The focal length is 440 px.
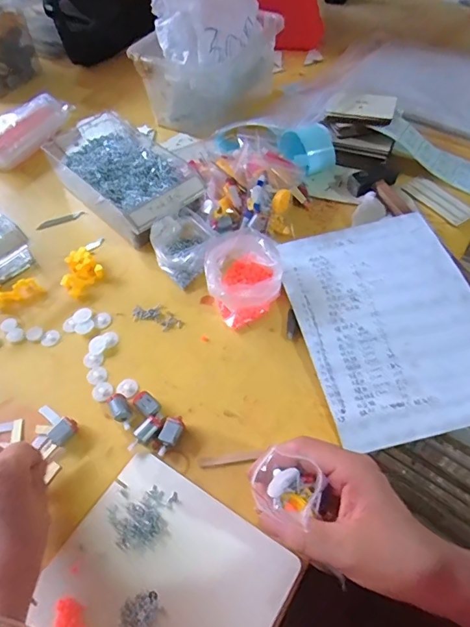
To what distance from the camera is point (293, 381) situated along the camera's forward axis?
468 millimetres

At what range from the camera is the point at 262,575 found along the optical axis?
0.36 meters

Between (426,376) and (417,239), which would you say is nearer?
(426,376)

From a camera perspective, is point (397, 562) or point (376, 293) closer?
point (397, 562)

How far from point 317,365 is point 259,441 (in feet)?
0.33

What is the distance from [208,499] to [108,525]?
90mm

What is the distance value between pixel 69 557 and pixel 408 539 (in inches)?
10.86

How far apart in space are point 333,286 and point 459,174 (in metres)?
0.31

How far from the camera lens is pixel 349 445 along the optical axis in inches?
16.64

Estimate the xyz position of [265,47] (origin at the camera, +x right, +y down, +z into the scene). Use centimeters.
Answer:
(5.2, -45.8, 75.9)

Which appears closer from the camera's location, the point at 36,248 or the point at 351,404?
the point at 351,404

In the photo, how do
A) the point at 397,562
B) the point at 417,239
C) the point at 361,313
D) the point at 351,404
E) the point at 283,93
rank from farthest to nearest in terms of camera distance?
the point at 283,93, the point at 417,239, the point at 361,313, the point at 351,404, the point at 397,562

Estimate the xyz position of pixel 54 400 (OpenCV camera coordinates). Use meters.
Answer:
(-0.194, 0.093, 0.472)

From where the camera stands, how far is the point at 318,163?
0.65 metres

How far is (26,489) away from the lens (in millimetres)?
332

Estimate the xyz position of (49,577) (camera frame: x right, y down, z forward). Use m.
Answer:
(-0.155, 0.220, 0.367)

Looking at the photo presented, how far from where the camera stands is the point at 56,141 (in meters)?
0.78

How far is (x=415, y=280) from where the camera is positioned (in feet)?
1.70

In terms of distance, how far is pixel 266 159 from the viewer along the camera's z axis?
598 mm

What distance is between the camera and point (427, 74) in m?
0.79

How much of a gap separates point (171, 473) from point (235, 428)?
7.5 cm

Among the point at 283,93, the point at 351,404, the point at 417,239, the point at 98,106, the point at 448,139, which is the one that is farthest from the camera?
the point at 98,106

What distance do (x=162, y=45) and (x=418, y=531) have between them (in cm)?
76.2
